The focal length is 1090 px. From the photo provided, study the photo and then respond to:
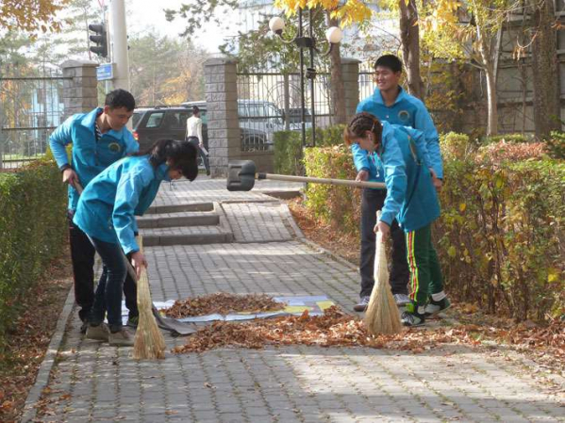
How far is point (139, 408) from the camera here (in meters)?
5.89

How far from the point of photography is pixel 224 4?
126 ft

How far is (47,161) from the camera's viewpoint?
14827 mm

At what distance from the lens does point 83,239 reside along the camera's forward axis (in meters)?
8.44

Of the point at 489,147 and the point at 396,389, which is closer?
the point at 396,389

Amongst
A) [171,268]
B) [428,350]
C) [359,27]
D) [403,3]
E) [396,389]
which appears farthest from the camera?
[359,27]

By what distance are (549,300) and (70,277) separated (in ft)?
20.9

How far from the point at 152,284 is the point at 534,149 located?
8.35m

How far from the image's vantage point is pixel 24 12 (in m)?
26.2

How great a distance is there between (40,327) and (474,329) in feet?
11.6

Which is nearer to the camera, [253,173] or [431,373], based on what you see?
[431,373]

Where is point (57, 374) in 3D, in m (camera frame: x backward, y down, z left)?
(-6.84, 1.03, 1.42)

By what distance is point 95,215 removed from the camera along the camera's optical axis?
7539 mm

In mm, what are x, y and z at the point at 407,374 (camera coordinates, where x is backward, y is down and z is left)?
(-6551, 984, -751)

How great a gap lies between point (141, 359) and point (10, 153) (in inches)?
792

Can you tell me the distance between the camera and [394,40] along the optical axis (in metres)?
37.9

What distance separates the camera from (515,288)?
8.06m

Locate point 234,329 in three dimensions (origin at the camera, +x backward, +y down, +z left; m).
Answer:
(-7.93, 0.86, 0.35)

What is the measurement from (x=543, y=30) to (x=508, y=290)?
47.1ft

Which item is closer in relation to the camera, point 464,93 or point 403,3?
point 403,3

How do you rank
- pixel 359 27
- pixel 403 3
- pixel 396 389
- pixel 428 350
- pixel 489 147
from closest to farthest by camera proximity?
pixel 396 389 → pixel 428 350 → pixel 403 3 → pixel 489 147 → pixel 359 27

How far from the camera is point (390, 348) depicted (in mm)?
7379

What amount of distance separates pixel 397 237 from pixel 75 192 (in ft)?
8.53
